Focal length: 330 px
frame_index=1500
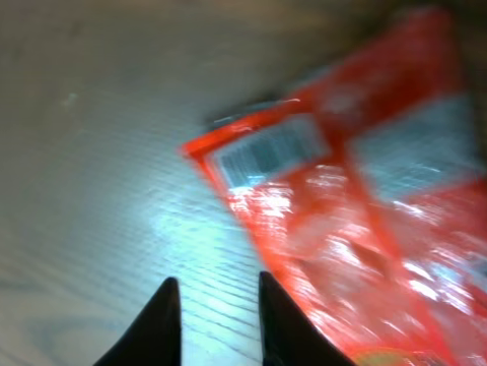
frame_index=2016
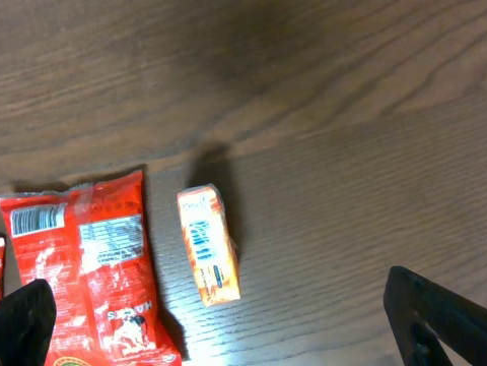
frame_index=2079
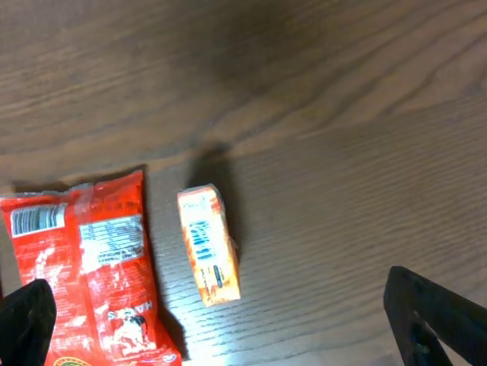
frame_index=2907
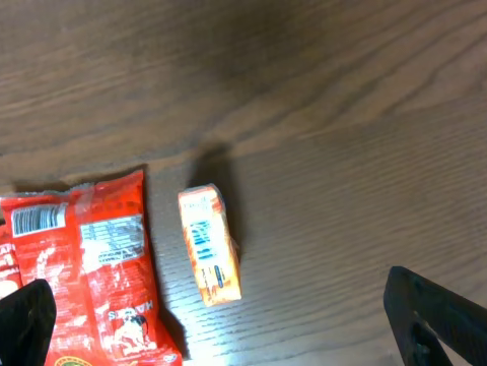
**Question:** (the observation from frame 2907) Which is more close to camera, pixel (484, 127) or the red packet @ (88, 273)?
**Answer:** The red packet @ (88, 273), by the look of it.

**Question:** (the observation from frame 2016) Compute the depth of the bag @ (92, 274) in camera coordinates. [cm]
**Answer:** Somewhere near 22.4 cm.

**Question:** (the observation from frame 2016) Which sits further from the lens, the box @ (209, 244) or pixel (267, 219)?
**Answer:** Pixel (267, 219), by depth.

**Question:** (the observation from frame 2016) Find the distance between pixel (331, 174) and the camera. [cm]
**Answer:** Close to 26.5 cm.

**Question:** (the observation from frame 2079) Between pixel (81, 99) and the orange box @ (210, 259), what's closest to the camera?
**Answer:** The orange box @ (210, 259), it seems.

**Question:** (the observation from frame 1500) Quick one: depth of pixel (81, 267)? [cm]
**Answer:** The camera is 19.4 cm from pixel (81, 267).

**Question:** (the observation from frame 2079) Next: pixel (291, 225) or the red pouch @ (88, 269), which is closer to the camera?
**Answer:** The red pouch @ (88, 269) is in front.

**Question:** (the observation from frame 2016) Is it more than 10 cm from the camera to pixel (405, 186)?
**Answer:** Yes

